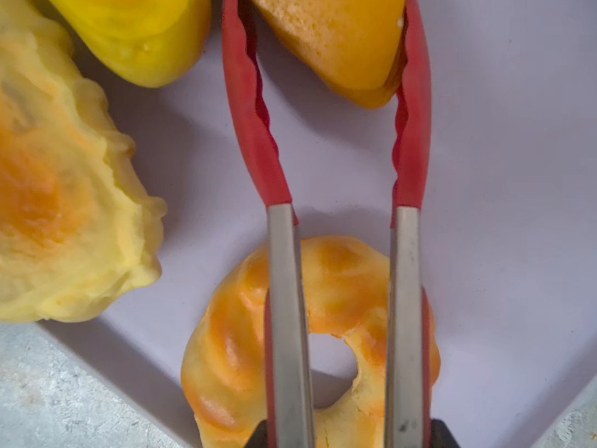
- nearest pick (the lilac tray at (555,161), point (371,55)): Point (371,55)
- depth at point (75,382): 17 centimetres
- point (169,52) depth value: 12 centimetres
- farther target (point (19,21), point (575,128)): Point (575,128)
